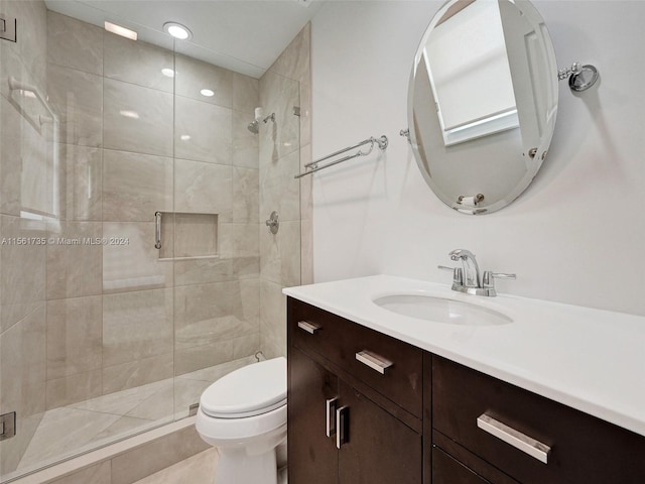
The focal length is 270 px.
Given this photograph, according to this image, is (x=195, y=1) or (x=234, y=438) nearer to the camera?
(x=234, y=438)

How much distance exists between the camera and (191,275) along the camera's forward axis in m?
1.98

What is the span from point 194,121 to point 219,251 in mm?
976

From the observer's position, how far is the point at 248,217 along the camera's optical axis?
2.18 metres

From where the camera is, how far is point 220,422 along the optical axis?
107 cm

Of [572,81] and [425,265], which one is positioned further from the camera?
[425,265]

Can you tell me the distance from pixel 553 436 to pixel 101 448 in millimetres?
1824

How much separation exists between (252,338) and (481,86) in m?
2.10

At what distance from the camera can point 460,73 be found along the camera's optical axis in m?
0.93

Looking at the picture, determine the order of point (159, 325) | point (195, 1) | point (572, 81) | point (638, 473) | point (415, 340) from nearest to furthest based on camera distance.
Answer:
point (638, 473) < point (415, 340) < point (572, 81) < point (195, 1) < point (159, 325)

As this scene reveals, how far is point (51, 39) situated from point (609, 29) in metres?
2.54

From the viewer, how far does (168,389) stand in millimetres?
1785

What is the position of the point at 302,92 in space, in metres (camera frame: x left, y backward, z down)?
(0.13, -1.80, -1.00)

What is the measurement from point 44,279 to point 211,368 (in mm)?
1142

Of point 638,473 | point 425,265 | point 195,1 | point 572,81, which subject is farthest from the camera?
point 195,1

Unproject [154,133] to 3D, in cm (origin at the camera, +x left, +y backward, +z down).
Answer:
(116, -186, -75)

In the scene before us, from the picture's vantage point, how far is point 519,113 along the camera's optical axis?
31.1 inches

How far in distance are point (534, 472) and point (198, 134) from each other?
2.32 metres

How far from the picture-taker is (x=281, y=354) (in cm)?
193

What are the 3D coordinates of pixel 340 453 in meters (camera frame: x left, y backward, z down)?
(-0.05, -0.75, 0.59)

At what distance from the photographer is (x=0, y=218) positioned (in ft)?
3.77

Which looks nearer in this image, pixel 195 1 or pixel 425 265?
pixel 425 265

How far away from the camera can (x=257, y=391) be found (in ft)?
3.97
